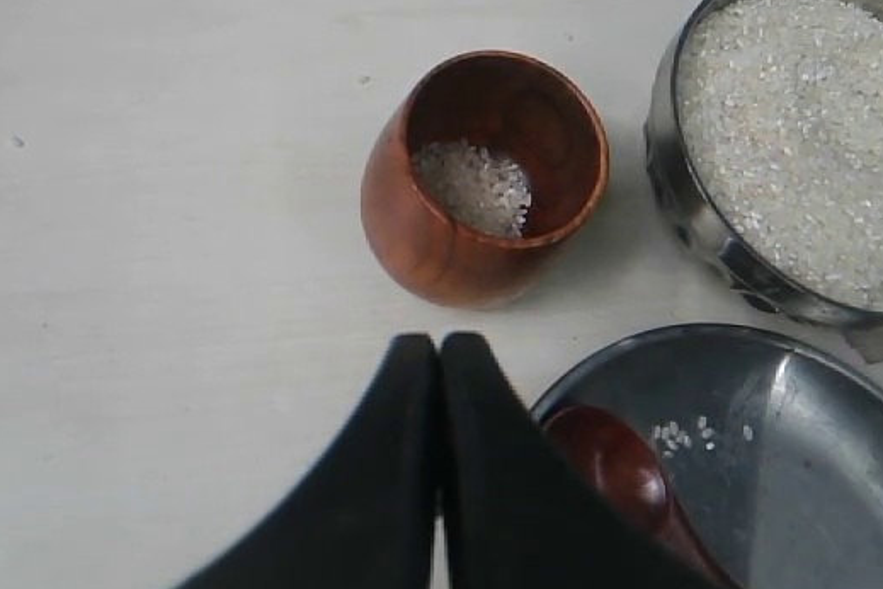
the steel plate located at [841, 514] alignment move from the tool axis = right by 14.7 cm, then down by 15.0 cm
lateral correction for the small shiny steel bowl located at [689, 208] = right by 8.7 cm
end effector advance needed to reach the small shiny steel bowl located at [689, 208] = 16.0 cm
TCP to the steel plate along tool axis = 14.2 cm
